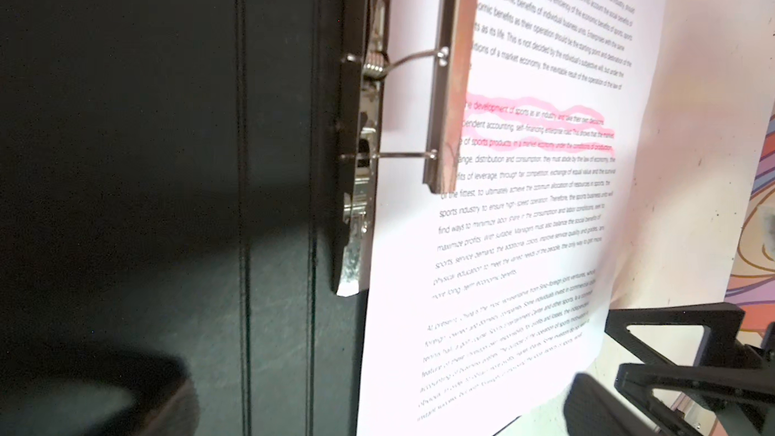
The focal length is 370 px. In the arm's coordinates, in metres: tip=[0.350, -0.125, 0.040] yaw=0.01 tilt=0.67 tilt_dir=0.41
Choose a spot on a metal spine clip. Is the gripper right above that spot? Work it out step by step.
Metal spine clip: at (454, 47)
Spot straight below the gripper: (310, 342)
Error right in the image ≈ 0.033 m
Error up in the image ≈ 0.083 m
Image right, in the arm's axes = (cos(yaw), sin(yaw)) = (cos(0.01), sin(0.01)) = (1.000, 0.010)
Image up, in the arm's axes = (-sin(yaw), cos(yaw)) = (-0.010, 1.000)
Move = error right * image right + error up * image up = 0.033 * (1.000, 0.010) + 0.083 * (-0.010, 1.000) = (0.032, 0.083) m
Goal = tip + move = (0.350, -0.125) + (0.032, 0.083) = (0.382, -0.042) m
Distance to move = sqrt(0.032^2 + 0.083^2) = 0.089 m
Lined up (within 0.02 m)? 0.089 >= 0.02, so no
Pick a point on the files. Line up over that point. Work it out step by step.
Files: at (529, 237)
Spot straight below the gripper: (310, 342)
Error right in the image ≈ 0.124 m
Error up in the image ≈ 0.007 m
Image right, in the arm's axes = (cos(yaw), sin(yaw)) = (cos(0.01), sin(0.01)) = (1.000, 0.010)
Image up, in the arm's axes = (-sin(yaw), cos(yaw)) = (-0.010, 1.000)
Move = error right * image right + error up * image up = 0.124 * (1.000, 0.010) + 0.007 * (-0.010, 1.000) = (0.124, 0.008) m
Goal = tip + move = (0.350, -0.125) + (0.124, 0.008) = (0.474, -0.117) m
Distance to move = sqrt(0.124^2 + 0.008^2) = 0.124 m
Lined up to begin with (within 0.02 m)? 0.124 >= 0.02, so no
